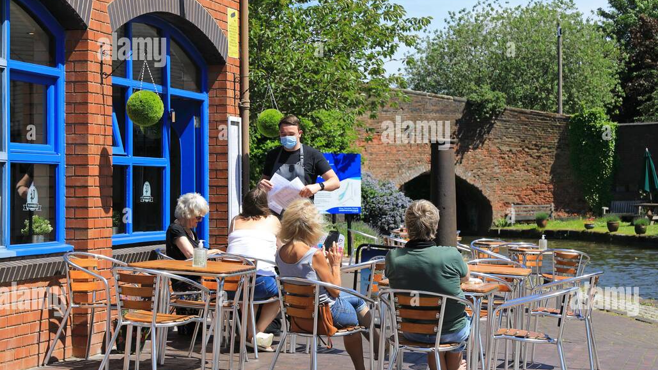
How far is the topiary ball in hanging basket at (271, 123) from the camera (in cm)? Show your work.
Edges: (269, 108), (269, 138)
Actual span ≈ 32.1 cm
Span in pixels = 138 - 108 = 30 px
Focal length ≈ 930 px
Depth = focal length * actual span / span in pixels = 930 * 32.1 / 30 = 995.1 cm
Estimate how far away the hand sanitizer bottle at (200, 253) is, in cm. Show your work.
Edges: (201, 240), (198, 267)
Actual span ≈ 19.2 cm
Span in pixels = sqrt((201 - 198)^2 + (267 - 240)^2) = 27 px
Depth = focal length * actual span / span in pixels = 930 * 19.2 / 27 = 661.3 cm
